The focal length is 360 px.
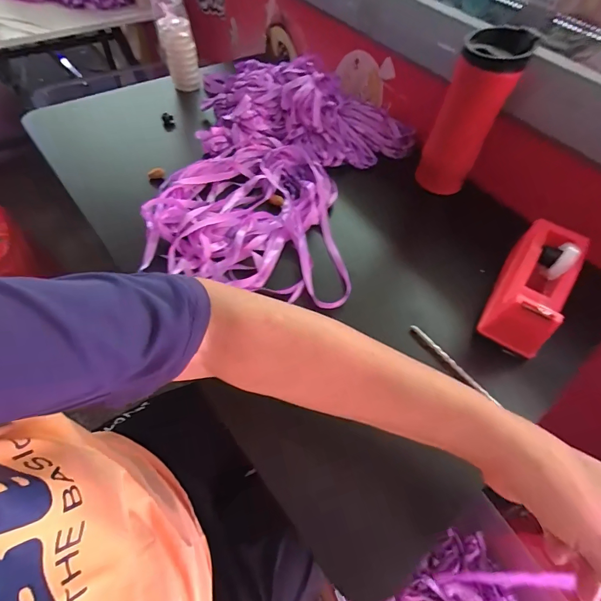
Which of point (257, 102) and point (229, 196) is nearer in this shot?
point (229, 196)

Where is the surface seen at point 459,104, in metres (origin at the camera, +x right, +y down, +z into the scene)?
(0.203, -0.249, 0.462)

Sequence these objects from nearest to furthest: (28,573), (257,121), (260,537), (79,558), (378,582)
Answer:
(28,573) → (79,558) → (378,582) → (260,537) → (257,121)

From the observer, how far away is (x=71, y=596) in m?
0.222

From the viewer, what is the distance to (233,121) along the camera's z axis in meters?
0.555

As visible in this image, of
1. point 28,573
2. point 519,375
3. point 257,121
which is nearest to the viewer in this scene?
point 28,573

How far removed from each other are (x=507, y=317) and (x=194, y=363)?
30.9 cm

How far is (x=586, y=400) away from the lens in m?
0.492

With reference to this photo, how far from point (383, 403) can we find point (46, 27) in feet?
3.917

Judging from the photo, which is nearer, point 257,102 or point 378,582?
point 378,582

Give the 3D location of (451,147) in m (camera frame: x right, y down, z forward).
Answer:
(0.208, -0.211, 0.500)

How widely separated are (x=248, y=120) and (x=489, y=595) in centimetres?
85.4

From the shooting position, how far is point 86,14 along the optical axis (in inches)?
38.48

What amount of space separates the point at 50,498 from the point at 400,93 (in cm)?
71.4

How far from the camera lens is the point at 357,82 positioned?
2.286 ft

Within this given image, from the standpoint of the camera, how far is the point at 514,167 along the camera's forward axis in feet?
1.632

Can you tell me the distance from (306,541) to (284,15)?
95.3cm

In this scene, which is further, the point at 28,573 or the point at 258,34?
the point at 258,34

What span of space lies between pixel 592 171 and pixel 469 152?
142 millimetres

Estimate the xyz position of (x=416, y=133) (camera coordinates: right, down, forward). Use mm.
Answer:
(191, -275, 599)

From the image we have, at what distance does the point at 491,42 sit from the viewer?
0.437 meters

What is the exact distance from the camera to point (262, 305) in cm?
27.1

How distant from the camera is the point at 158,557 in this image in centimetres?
35.4
